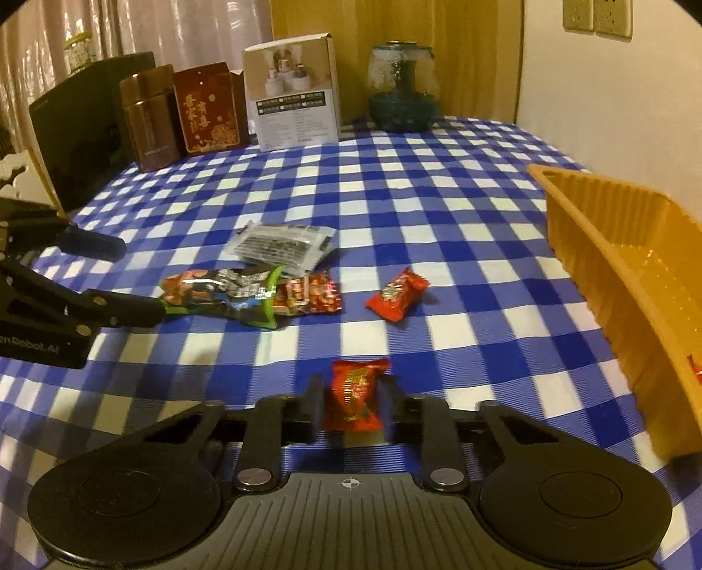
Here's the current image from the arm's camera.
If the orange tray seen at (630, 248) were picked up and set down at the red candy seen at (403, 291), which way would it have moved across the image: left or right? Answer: left
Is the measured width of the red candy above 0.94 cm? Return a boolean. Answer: True
